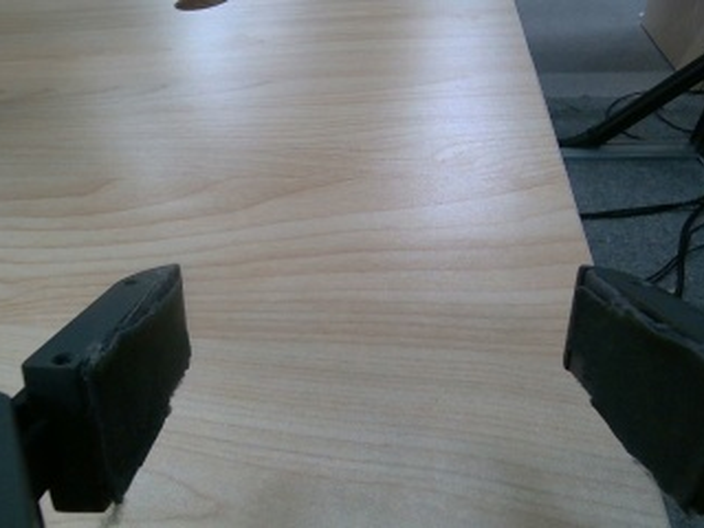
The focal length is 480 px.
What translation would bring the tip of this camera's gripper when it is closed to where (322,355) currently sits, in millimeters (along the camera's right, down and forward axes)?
(-15, 21, 33)

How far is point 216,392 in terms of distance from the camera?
13.9 cm

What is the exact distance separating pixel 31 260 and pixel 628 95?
1.794 meters

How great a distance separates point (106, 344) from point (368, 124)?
0.194 meters

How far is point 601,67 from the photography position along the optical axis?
1711 mm

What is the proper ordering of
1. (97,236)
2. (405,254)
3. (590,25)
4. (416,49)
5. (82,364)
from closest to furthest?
1. (82,364)
2. (405,254)
3. (97,236)
4. (416,49)
5. (590,25)

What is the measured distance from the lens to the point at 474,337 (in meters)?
0.146

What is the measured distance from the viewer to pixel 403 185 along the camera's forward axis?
0.658 feet

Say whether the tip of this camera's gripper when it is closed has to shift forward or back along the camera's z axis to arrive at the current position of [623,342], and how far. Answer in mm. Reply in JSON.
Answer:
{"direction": "back", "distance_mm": 33}

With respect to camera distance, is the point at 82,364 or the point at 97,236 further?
the point at 97,236

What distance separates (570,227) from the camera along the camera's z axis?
0.175 metres

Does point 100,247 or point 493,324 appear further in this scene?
point 100,247

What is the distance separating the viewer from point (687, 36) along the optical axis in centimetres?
156.0

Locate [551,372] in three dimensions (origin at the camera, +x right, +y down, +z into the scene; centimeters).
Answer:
(5.6, 3.1, 13.6)

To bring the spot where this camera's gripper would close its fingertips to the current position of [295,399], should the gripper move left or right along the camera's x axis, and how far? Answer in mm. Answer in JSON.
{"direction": "left", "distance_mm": 21}

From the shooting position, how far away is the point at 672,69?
5.445 feet

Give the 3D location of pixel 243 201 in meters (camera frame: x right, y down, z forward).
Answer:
(-0.046, -0.027, 0.202)

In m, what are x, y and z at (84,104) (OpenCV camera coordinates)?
(-0.161, -0.096, 0.281)

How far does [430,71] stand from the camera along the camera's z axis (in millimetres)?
272

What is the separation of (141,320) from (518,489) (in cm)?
9.5

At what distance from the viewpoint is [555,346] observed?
142 mm

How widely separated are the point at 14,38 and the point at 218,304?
0.375m

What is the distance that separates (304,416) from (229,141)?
15.4 centimetres

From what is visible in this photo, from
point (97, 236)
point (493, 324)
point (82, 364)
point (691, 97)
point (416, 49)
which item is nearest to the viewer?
point (82, 364)

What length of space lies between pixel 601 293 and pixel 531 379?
0.058m

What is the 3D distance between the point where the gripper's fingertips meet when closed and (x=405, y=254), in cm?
6.2

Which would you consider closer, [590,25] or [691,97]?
[691,97]
